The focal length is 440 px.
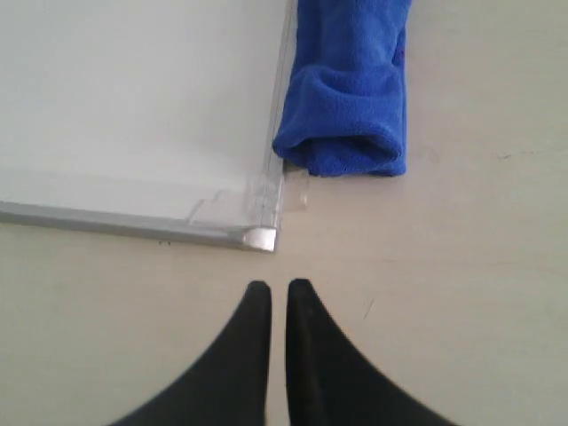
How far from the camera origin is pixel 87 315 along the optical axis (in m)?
0.300

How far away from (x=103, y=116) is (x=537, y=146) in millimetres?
304

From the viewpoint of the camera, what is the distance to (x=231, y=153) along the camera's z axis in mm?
310

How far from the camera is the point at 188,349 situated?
11.11 inches

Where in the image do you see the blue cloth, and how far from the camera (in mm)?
(351,89), 263 mm

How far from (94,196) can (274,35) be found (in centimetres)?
17.8

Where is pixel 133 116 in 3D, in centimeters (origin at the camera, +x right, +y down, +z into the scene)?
(-11.3, -5.9, 33.2)

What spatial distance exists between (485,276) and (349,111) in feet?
0.416

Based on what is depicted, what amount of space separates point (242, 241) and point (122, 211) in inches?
3.94

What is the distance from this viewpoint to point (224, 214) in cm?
29.9

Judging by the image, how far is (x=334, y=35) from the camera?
0.915 feet

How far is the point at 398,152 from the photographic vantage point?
0.254 metres

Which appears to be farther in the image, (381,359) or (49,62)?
(49,62)

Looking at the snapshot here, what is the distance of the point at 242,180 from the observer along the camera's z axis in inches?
11.93

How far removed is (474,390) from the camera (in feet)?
0.808

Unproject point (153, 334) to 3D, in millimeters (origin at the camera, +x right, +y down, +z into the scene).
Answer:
(-85, 91, 289)
